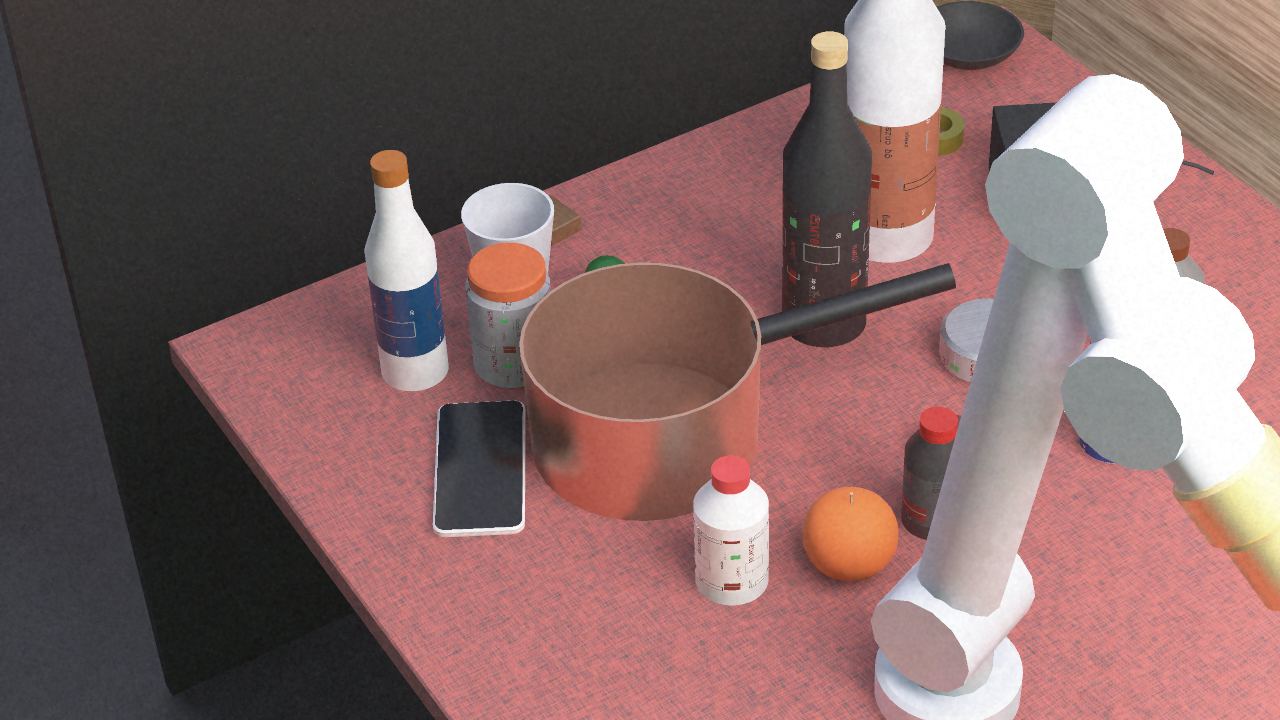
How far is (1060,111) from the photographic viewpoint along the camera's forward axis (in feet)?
4.907

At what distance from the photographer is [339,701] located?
9.419 feet

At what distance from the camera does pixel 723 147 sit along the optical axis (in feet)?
7.966

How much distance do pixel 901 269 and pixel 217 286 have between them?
0.741 meters

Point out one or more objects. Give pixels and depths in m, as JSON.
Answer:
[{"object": "bottle", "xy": [926, 468], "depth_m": 1.970}]

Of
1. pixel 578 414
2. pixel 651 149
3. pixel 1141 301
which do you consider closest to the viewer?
pixel 1141 301

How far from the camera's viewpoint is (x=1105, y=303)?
1.500 metres

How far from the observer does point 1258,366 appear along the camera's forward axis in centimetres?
216.3

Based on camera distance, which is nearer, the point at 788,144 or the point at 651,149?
the point at 788,144

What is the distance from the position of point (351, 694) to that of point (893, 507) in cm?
102.7

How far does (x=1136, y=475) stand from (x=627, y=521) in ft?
1.403

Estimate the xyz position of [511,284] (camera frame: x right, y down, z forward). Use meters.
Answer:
(-0.109, -0.064, 2.103)

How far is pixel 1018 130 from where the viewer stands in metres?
2.308

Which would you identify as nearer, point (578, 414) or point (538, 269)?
point (578, 414)

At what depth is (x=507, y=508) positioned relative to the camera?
2.053m

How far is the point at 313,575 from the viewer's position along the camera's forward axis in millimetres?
2900

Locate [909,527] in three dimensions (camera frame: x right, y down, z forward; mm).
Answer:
(221, 137, 2024)

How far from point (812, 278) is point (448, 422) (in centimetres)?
34.0
